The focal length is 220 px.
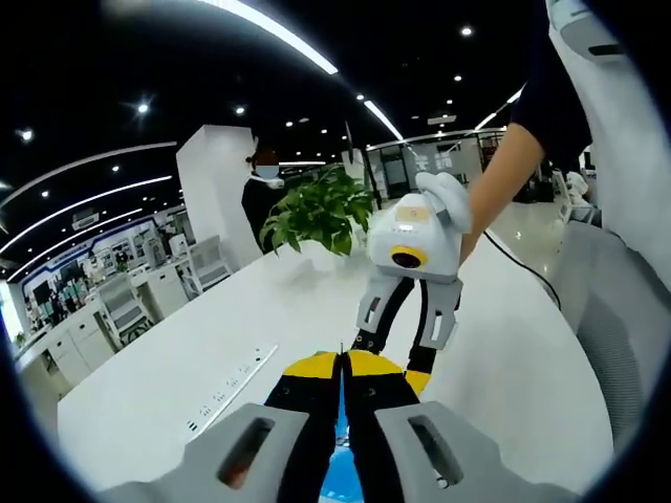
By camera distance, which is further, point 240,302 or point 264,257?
point 264,257

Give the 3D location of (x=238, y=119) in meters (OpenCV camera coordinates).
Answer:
(-1.701, -2.228, 2.949)

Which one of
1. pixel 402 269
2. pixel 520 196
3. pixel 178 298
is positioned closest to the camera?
pixel 402 269

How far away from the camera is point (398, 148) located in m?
5.05

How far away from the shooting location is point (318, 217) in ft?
2.15

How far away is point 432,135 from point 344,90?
119.71 inches

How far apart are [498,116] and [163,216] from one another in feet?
30.64

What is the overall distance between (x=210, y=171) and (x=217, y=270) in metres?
1.42

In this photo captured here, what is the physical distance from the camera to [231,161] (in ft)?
9.42

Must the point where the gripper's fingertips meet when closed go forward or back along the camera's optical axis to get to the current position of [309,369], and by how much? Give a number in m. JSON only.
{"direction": "back", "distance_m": 0.027}

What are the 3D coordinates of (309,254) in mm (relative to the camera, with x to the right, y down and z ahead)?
(-143, 5, 1043)

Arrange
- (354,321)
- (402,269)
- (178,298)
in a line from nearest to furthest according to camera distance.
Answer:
(402,269), (354,321), (178,298)

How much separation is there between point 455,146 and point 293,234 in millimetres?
5843

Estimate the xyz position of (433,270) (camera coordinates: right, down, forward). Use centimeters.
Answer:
(7.3, 1.4, 16.3)

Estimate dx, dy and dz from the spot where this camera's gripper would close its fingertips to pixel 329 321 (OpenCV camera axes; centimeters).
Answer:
(-2.7, 9.2, 35.8)

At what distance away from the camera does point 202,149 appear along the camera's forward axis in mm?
2496

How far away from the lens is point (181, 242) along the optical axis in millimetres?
2798

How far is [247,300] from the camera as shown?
26.68 inches

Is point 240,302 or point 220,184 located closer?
point 240,302

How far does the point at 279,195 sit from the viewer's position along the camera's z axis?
149.5cm

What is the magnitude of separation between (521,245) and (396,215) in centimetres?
324.0

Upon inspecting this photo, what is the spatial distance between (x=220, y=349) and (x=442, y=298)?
1.592 feet

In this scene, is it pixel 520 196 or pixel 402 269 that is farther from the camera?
pixel 520 196

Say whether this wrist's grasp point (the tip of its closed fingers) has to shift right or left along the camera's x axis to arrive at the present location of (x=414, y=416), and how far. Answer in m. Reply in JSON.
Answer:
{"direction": "right", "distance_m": 0.018}

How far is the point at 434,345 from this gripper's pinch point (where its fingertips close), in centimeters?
8.7

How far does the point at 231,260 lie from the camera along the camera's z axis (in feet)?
9.34

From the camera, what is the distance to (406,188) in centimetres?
530.9
